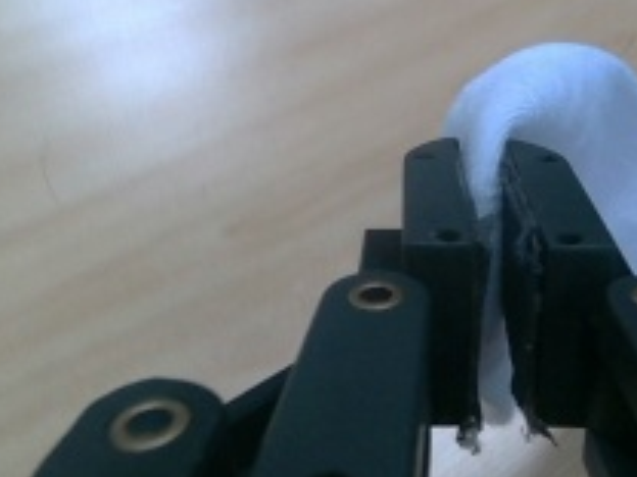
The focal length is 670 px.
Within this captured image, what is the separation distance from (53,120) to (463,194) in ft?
0.837

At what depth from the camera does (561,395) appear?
0.274 feet

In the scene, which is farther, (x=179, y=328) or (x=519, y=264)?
(x=179, y=328)

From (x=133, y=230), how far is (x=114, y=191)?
0.023 meters

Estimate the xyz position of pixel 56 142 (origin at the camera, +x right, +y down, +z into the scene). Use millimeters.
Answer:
(-108, -41, 300)

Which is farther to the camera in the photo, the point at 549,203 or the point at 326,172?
the point at 326,172

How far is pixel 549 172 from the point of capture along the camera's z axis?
0.320 ft

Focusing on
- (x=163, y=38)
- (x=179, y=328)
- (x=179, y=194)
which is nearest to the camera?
(x=179, y=328)

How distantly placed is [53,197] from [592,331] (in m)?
0.247

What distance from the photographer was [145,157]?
0.295 m

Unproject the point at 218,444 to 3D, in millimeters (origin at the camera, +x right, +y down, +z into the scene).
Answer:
(-9, 19, 64)

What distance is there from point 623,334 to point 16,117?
29.6cm

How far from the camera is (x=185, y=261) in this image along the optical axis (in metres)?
0.264

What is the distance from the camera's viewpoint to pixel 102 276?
26.2 cm

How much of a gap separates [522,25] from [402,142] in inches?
4.48

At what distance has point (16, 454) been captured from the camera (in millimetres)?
226

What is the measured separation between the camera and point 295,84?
0.321 metres

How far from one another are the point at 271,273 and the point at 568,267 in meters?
0.188

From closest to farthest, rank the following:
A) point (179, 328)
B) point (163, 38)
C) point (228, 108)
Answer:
point (179, 328)
point (228, 108)
point (163, 38)

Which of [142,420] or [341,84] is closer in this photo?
[142,420]

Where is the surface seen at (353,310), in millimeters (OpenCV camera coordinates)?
(4, 8, 75)

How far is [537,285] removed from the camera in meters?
0.082

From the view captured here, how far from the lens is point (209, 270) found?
0.262m
